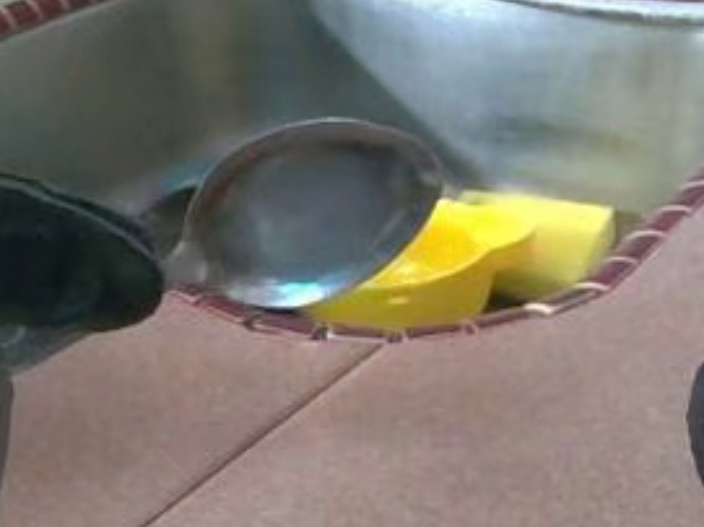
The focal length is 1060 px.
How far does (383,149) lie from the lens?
294 millimetres

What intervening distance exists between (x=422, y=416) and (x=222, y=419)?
0.050m

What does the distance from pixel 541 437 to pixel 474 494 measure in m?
0.025

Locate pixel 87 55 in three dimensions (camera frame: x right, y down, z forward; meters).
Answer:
(-0.162, -0.127, 0.629)

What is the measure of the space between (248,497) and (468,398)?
0.063 meters

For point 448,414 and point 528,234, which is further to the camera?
point 528,234

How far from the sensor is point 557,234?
574mm

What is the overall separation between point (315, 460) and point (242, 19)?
48.5 centimetres

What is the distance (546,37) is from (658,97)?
0.228 feet

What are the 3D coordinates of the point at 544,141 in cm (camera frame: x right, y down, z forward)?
(10.8, -6.9, 60.2)

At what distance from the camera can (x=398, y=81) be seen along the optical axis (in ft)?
2.147

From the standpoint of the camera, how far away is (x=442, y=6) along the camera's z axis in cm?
60.8

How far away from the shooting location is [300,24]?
2.227ft

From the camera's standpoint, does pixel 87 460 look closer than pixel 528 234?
Yes

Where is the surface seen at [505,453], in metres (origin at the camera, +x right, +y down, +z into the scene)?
(0.035, 0.044, 0.244)

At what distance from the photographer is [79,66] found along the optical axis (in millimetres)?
626

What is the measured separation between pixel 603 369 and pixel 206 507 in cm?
10.7

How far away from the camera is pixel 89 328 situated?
0.671 feet

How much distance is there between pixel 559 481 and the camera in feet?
0.768

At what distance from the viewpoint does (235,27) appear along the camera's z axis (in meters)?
0.682
